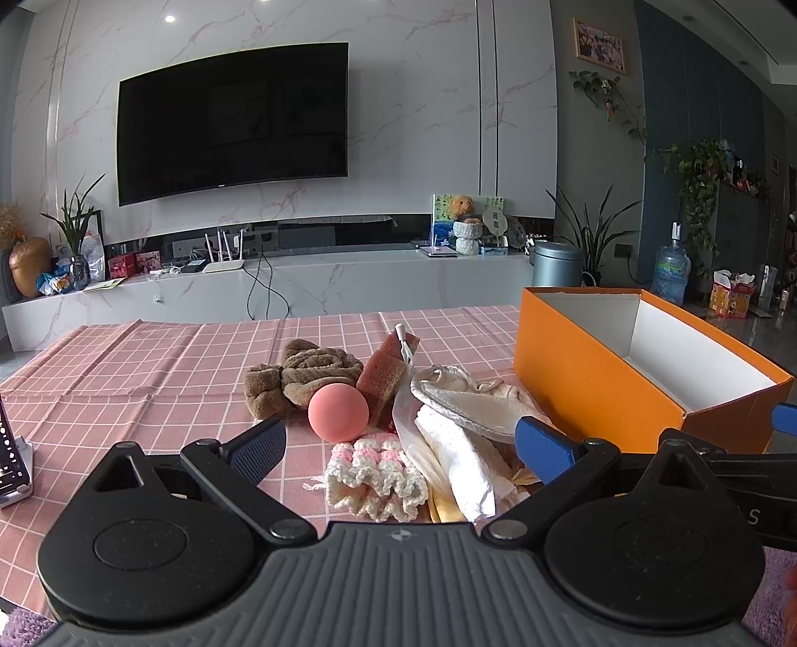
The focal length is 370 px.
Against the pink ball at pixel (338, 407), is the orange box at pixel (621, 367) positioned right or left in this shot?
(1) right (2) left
1
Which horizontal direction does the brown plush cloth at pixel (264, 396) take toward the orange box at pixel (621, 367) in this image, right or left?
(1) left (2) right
2
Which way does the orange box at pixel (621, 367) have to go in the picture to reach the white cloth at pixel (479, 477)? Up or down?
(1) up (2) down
2
